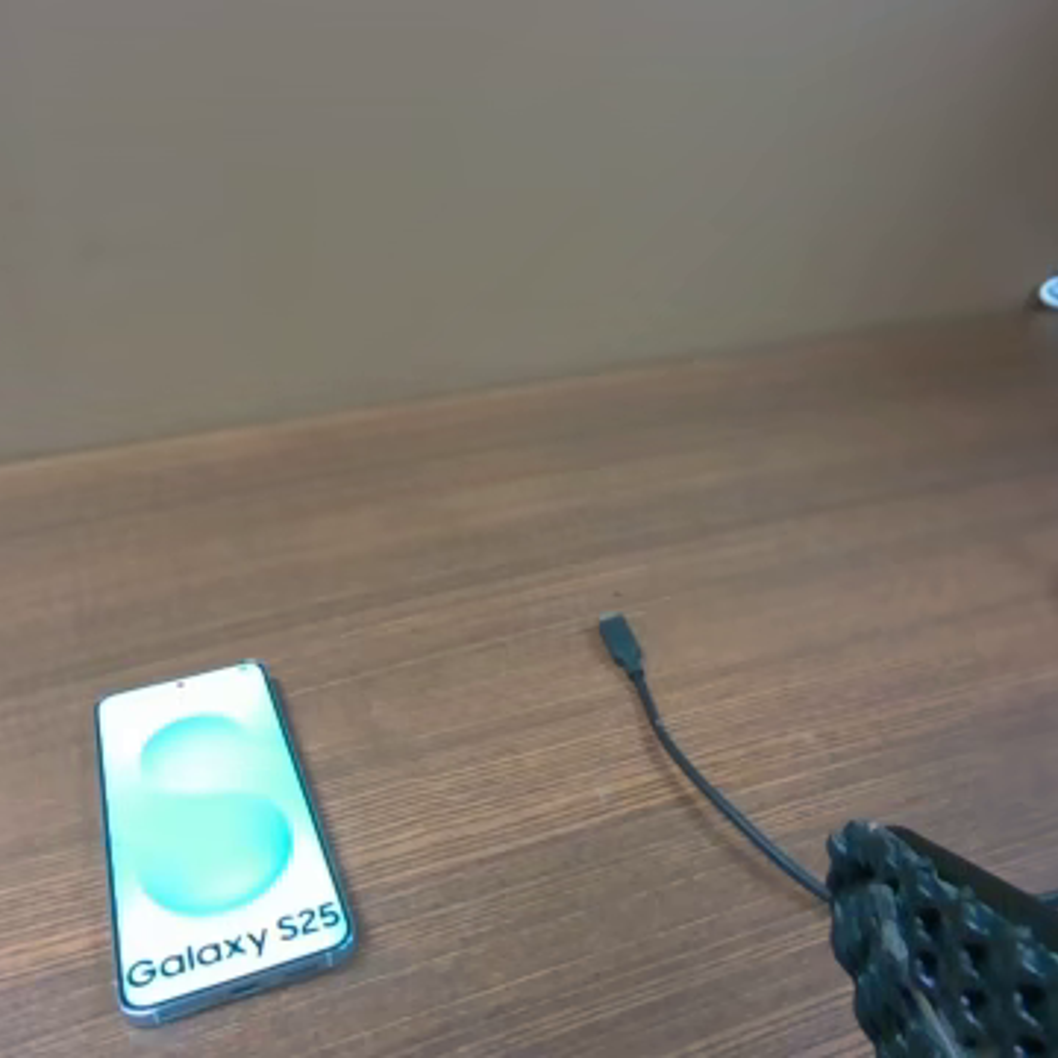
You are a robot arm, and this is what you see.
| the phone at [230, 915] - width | 6.9 centimetres. |
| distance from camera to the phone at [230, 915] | 29.1 centimetres. |
